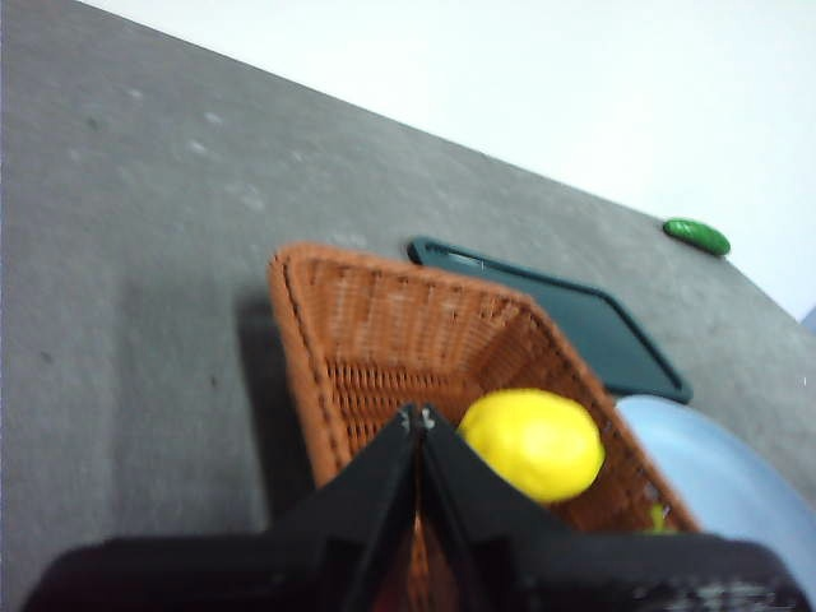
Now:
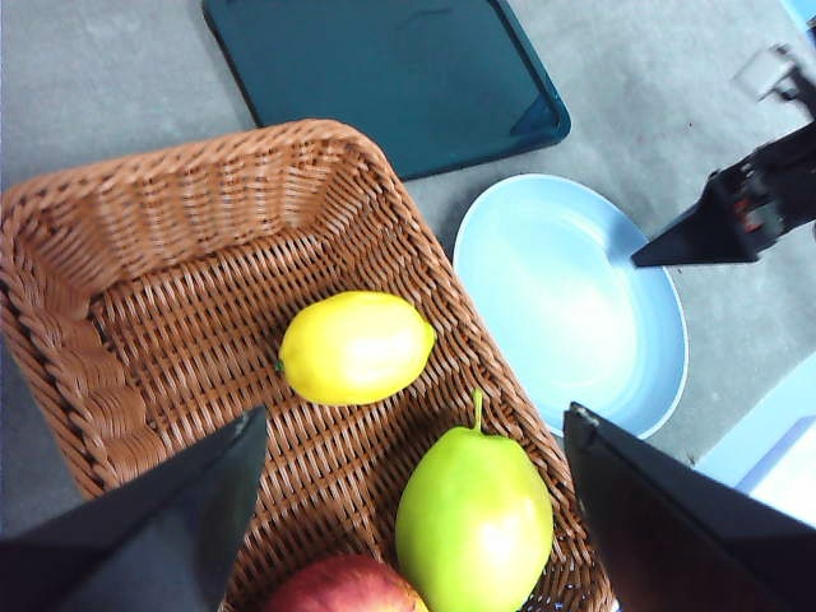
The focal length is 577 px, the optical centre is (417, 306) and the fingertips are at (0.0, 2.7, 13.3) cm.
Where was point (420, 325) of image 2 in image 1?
[594, 434]
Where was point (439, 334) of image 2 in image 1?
[607, 462]
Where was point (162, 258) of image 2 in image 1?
[362, 350]
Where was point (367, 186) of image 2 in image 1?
[536, 339]
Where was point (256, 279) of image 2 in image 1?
[430, 395]
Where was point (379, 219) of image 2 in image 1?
[544, 366]
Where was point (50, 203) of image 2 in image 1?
[317, 256]
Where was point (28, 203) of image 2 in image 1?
[303, 250]
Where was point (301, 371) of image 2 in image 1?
[484, 431]
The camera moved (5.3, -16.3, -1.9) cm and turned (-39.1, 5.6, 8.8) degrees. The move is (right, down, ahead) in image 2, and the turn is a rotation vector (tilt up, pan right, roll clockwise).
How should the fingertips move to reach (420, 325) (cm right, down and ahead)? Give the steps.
Same point in image 1: (594, 434)
Lens distortion: small
With the camera's turn undone = (594, 434) rotated by (39.1, -5.6, -8.8) degrees = (533, -8)
Shift in y = -8 - 325 = -333 px
Pixels from centre = -8 - 306 = -314 px
Depth = (focal length * move down - pixels from centre * move ahead) / shift = (577 * (-16.3) - (-314) * (-1.9)) / (-333) = (-9405.1 - 596.6) / (-333) = -10001.7 / (-333) = 30.0 cm
Right of the camera = (x - centre x) * depth / focal length = (420 - 417) * 30.0 / 577 = 0.2 cm
Down from the camera = (y - centre y) * depth / focal length = (325 - 306) * 30.0 / 577 = 1.0 cm
From the fingertips = (right, down, depth) - fingertips = (0.2, 1.0, 30.0) - (0.0, 2.7, 13.3) = (0.2, -1.7, 16.7) cm
If I closed now, would that point be between the fingertips? no
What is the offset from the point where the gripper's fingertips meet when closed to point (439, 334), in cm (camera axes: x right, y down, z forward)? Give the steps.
Same point in image 1: (607, 462)
Lens distortion: small
With the camera's turn undone = (607, 462) rotated by (39.1, -5.6, -8.8) degrees = (546, 23)
Shift in y = 23 - 334 = -311 px
Pixels from centre = 23 - 306 = -283 px
Depth = (focal length * move down - pixels from centre * move ahead) / shift = (577 * (-16.3) - (-283) * (-1.9)) / (-311) = (-9405.1 - 537.7) / (-311) = -9942.8 / (-311) = 32.0 cm
Right of the camera = (x - centre x) * depth / focal length = (439 - 417) * 32.0 / 577 = 1.2 cm
Down from the camera = (y - centre y) * depth / focal length = (334 - 306) * 32.0 / 577 = 1.6 cm
From the fingertips = (right, down, depth) - fingertips = (1.2, 1.6, 32.0) - (0.0, 2.7, 13.3) = (1.2, -1.1, 18.7) cm
If I closed now, would that point be between the fingertips? no
